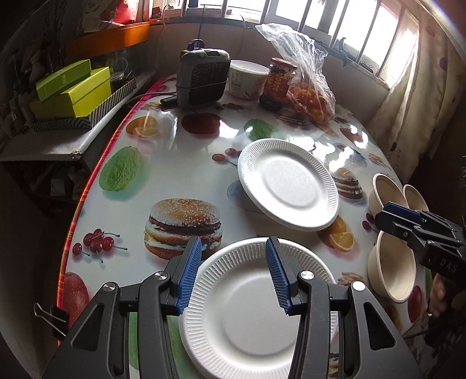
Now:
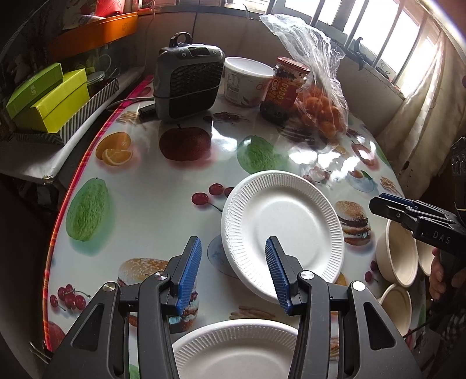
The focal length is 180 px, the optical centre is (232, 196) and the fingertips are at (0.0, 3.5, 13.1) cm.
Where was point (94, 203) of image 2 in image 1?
[128, 163]
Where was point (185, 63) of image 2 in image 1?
[202, 61]
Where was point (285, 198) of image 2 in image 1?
[285, 158]
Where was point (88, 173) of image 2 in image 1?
[120, 144]
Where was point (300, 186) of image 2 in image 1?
[296, 150]
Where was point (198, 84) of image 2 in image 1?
[211, 78]
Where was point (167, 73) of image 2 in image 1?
[189, 69]
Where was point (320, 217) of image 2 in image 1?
[315, 174]
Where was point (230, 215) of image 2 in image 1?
[244, 166]
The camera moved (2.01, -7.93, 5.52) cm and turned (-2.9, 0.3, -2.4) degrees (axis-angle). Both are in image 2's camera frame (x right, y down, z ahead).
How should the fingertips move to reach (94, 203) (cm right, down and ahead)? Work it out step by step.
Match in image 1: (128, 163)
Lens distortion: too large to triangulate
Depth ≈ 18.6 cm
Right of the camera ≈ -18.2 cm
Down from the camera ≈ 0.9 cm
Offset = (right, down, depth) - fingertips = (-18.2, 0.9, 18.6) - (0.0, 3.5, 13.1) = (-18.2, -2.6, 5.5) cm
Between the fingers? no
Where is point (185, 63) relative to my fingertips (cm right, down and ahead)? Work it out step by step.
Match in image 1: (202, 61)
Lens distortion: too large to triangulate
Depth ≈ 18.9 cm
Right of the camera ≈ -6.4 cm
Down from the camera ≈ -18.1 cm
Offset = (right, down, depth) - fingertips = (-6.4, -18.1, 18.9) - (0.0, 3.5, 13.1) = (-6.4, -21.6, 5.8) cm
Between the fingers? no
